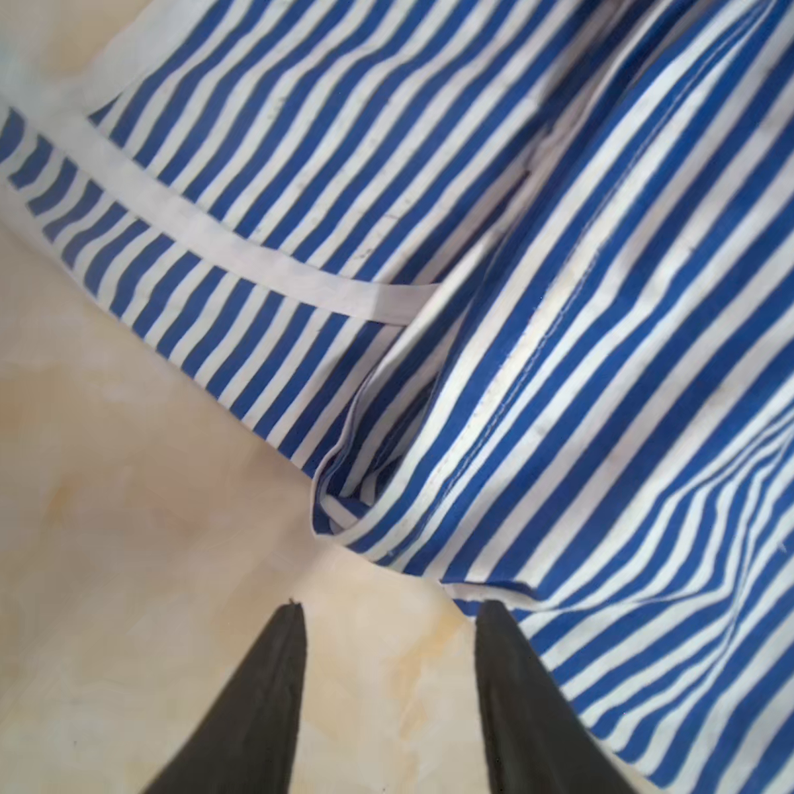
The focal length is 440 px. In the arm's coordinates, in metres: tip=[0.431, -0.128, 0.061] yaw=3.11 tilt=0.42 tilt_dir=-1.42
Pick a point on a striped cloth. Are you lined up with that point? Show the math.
Striped cloth: pixel (583, 271)
Spot straight below the gripper: (390, 574)
Gap right in the image ≈ 0.049 m
Gap up in the image ≈ 0.077 m
Image right, in the arm's axes = (cos(yaw), sin(yaw)) = (cos(3.11), sin(3.11)) = (-1.000, 0.032)
Image up, in the arm's axes = (-sin(yaw), cos(yaw)) = (-0.032, -1.000)
Move = gap right · image right + gap up · image up = 0.049 · (-1.000, 0.032) + 0.077 · (-0.032, -1.000) = (-0.051, -0.075) m
Target = tip + move = (0.431, -0.128) + (-0.051, -0.075) = (0.380, -0.203) m
Length of the move = √((-0.051)² + (-0.075)²) = 0.091 m
Lined up (within 0.02 m)? 0.091 ≥ 0.02, so no
